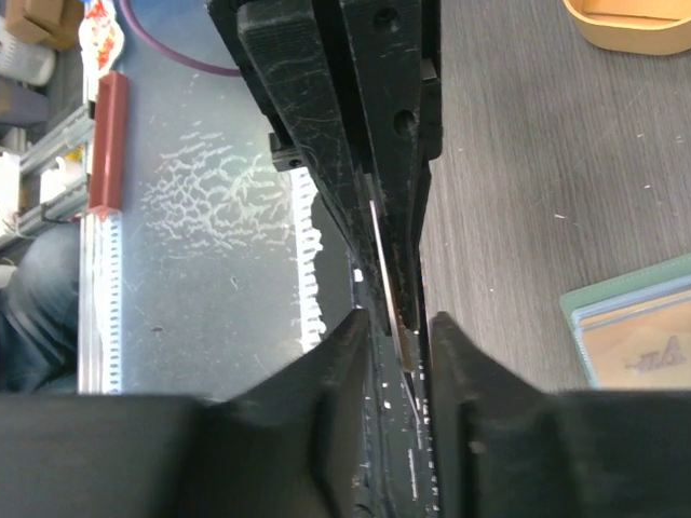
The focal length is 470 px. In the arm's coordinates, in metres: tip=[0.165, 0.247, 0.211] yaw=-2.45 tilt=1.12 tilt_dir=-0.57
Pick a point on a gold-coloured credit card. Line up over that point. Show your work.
Gold-coloured credit card: pixel (669, 342)
Going straight down, the gripper lands at: (554, 329)
Gap right in the picture ≈ 0.070 m
Gap up in the picture ≈ -0.009 m
Picture right, in the arm's axes = (cos(yaw), sin(yaw)) = (cos(-2.45), sin(-2.45)) = (-0.770, -0.638)
Picture up, in the arm's axes = (-sin(yaw), cos(yaw)) = (0.638, -0.770)
Move = gap right * picture right + gap up * picture up = 0.070 * (-0.770, -0.638) + (-0.009) * (0.638, -0.770) = (-0.060, -0.038) m
Target = tip + move = (0.165, 0.247) + (-0.060, -0.038) = (0.105, 0.209) m
Length of the move = sqrt((-0.060)^2 + (-0.038)^2) = 0.071 m
Lined up before moving (within 0.02 m)? 0.071 >= 0.02, so no
